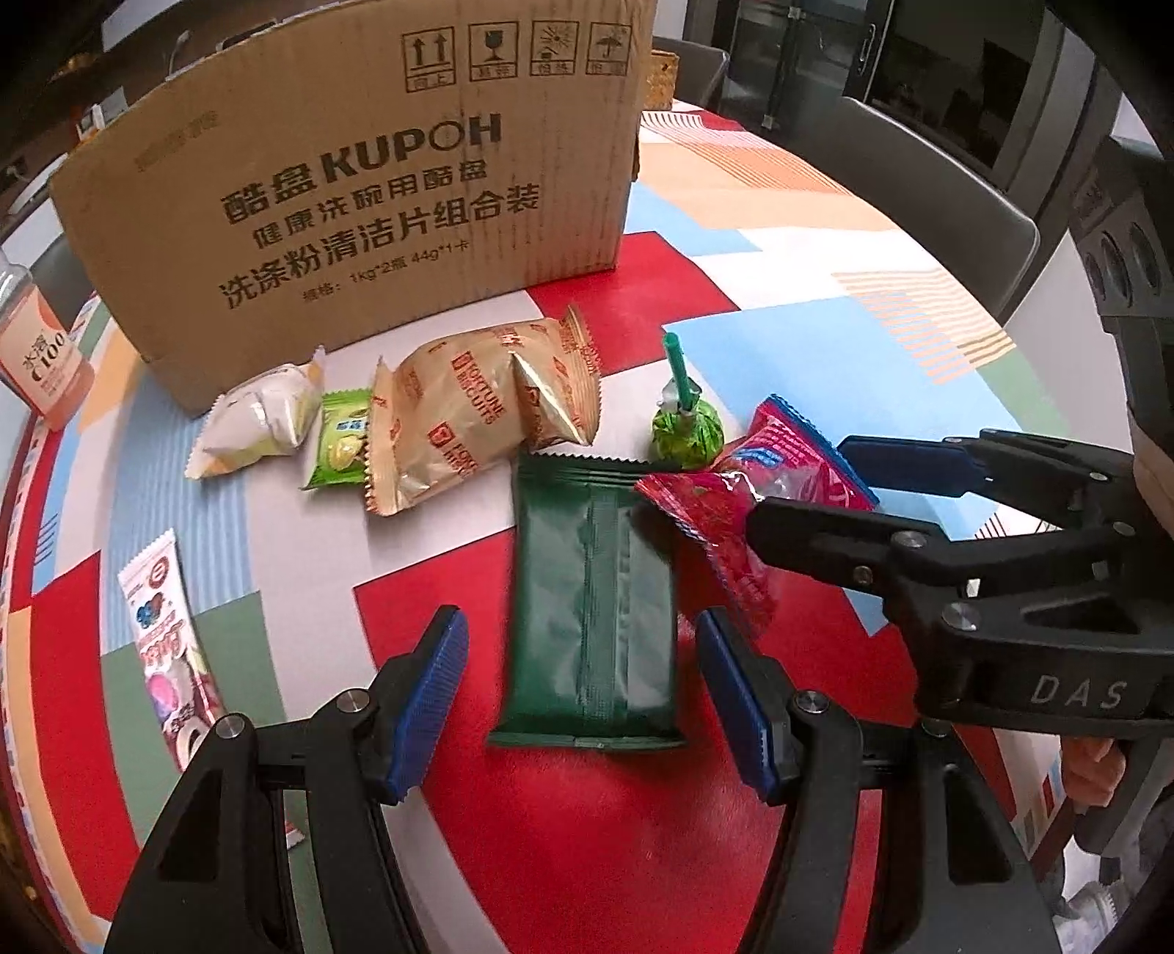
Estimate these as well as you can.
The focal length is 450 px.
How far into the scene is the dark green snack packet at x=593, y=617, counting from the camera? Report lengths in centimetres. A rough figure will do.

12 cm.

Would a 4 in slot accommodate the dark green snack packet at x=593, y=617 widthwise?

Yes.

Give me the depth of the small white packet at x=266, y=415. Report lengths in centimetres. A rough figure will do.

13 cm.

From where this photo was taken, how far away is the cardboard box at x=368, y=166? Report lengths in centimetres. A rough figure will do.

11 cm.

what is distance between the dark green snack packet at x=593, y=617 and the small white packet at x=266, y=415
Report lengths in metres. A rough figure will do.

0.13 m.

